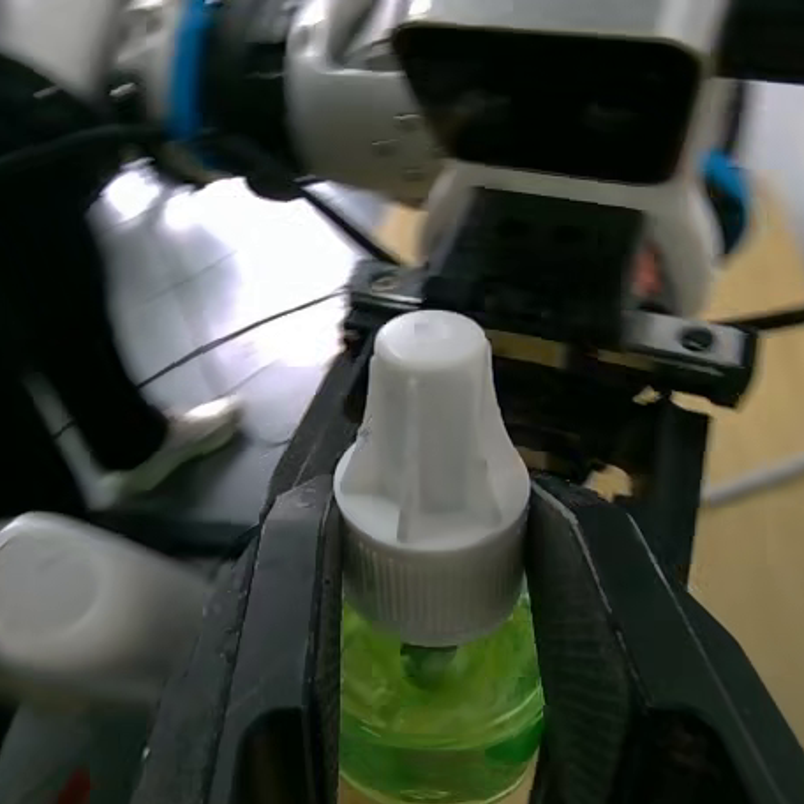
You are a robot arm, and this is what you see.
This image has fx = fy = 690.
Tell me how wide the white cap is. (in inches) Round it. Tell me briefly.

About 1 inch across.

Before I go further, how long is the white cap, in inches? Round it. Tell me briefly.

Looks like 2 inches.

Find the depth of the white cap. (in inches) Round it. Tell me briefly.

Somewhere near 3 inches.

